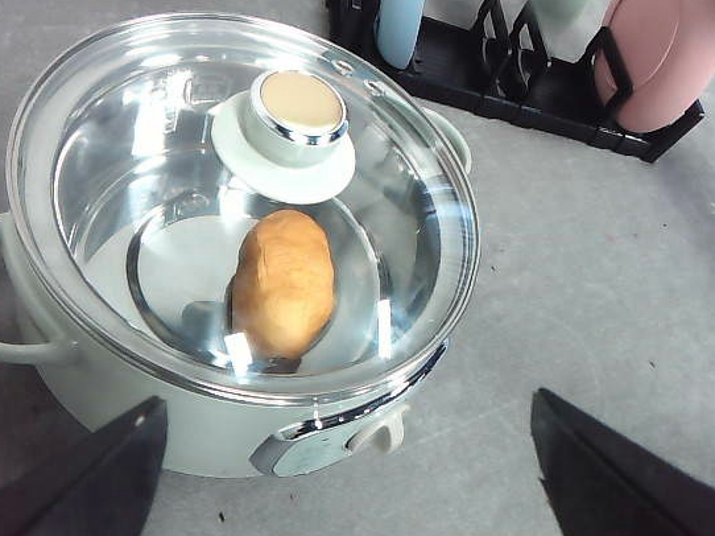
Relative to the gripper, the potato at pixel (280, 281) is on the left.
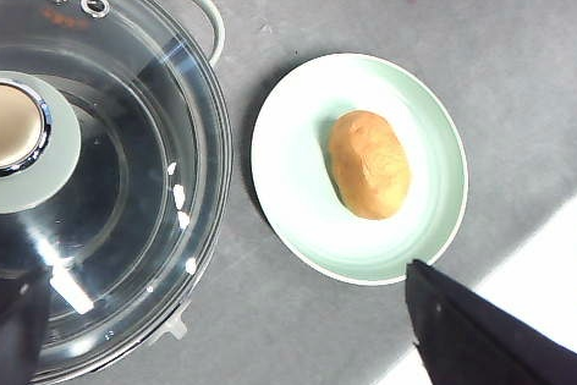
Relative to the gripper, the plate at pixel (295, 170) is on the right.
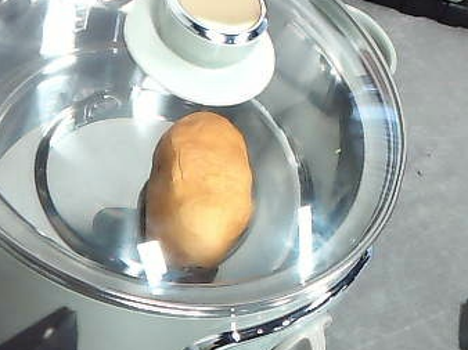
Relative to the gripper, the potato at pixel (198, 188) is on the left.
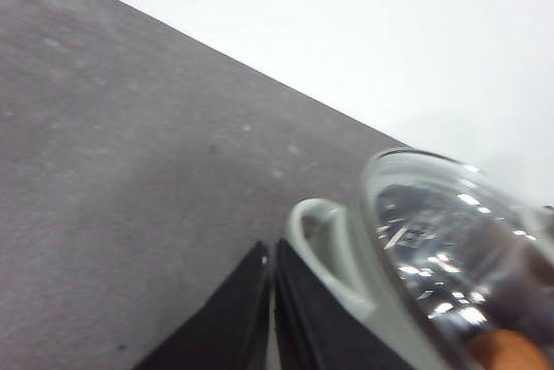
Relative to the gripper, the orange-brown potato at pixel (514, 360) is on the right.
